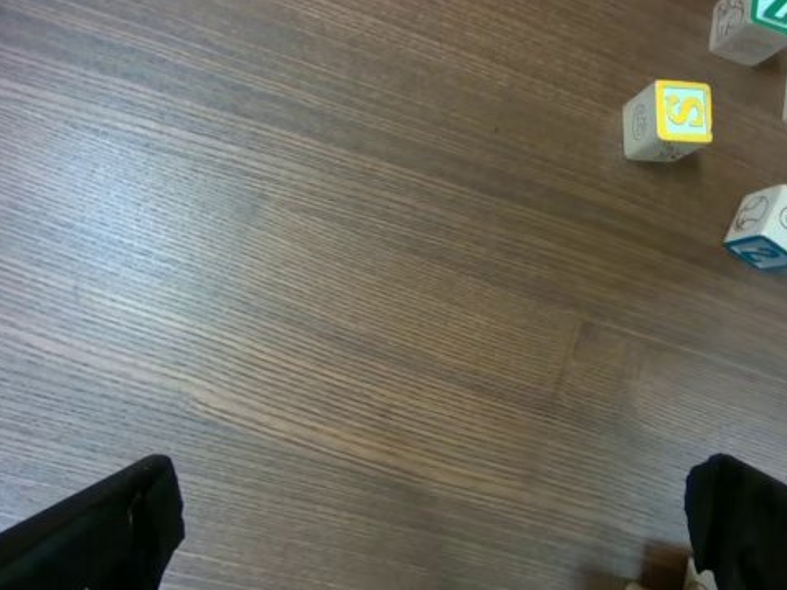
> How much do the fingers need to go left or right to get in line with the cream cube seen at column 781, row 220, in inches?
Probably 6.5in to the right.
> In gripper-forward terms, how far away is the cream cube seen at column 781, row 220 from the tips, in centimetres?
Still 17.9cm.
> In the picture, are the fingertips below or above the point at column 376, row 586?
In the picture, the fingertips are above the point at column 376, row 586.
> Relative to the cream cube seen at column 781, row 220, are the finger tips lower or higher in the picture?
The finger tips are lower in the picture.
